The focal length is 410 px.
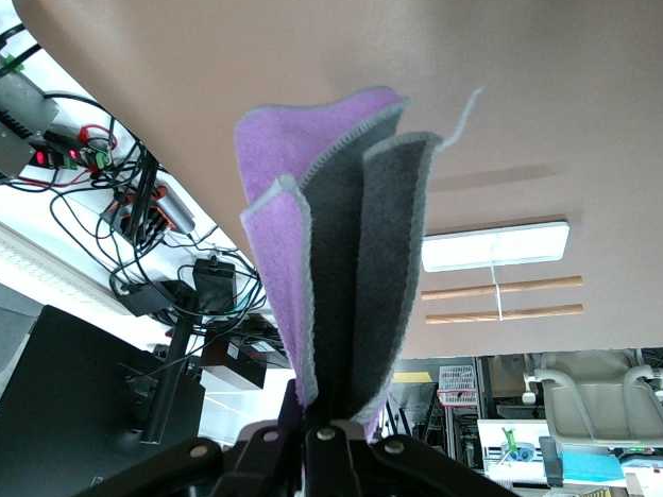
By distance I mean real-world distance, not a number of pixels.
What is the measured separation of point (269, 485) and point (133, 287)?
0.961 metres

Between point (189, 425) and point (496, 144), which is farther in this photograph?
point (189, 425)

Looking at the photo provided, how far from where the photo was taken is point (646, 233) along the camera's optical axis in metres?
0.643

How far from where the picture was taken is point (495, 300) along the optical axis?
84.4cm

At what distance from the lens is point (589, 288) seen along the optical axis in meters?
0.804

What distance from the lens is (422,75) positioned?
457mm

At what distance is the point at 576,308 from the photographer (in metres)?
0.858

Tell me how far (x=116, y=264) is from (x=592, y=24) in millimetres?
922

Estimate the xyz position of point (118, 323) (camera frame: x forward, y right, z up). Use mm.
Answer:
(1106, -572, -201)

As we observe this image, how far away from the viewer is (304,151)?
0.170 meters

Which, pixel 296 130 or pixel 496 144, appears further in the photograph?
pixel 496 144

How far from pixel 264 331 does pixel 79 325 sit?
410mm

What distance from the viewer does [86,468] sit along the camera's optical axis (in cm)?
76.6

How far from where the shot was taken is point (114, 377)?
0.859 meters

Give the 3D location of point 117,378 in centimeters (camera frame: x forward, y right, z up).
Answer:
(86.7, -45.2, -27.5)

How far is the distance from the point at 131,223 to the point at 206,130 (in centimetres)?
20.9

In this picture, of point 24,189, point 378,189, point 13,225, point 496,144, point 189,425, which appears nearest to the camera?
point 378,189

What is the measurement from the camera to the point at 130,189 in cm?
67.5

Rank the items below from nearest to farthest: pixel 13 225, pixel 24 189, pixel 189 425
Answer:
pixel 24 189 < pixel 13 225 < pixel 189 425

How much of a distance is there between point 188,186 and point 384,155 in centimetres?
55.3

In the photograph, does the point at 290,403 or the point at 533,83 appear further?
the point at 533,83

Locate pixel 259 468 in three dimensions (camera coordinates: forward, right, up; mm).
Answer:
(100, -17, -54)

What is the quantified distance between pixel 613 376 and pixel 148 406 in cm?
171.3
